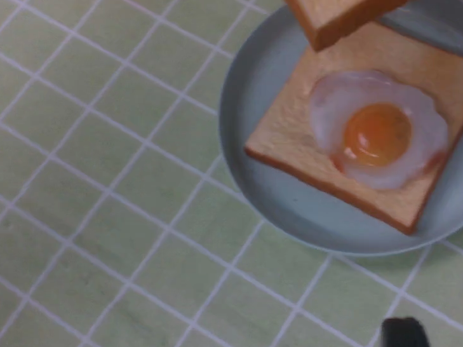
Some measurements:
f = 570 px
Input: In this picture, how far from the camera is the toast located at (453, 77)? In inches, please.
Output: 13.9
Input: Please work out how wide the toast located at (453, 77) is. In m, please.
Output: 0.111
